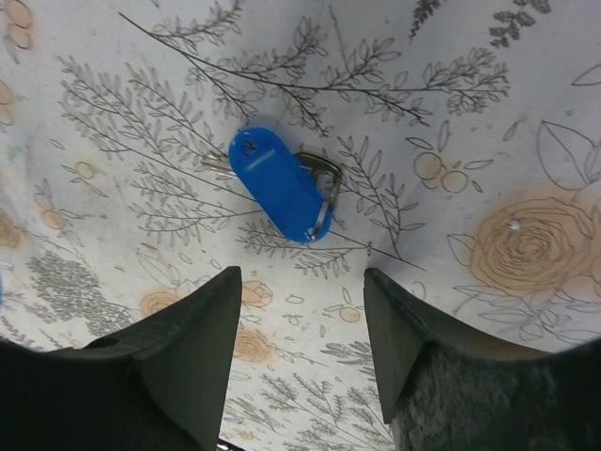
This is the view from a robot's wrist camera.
the spot at pixel (454, 52) ↔ the keys located at (279, 185) distance (mm) ... 67
the spot at pixel (274, 406) to the spot at pixel (414, 140) straight line (mm) ... 178
d(the spot at pixel (125, 91), the spot at pixel (377, 87)) (mm) ... 90
distance from camera to the keys located at (279, 185) (mm) ... 131
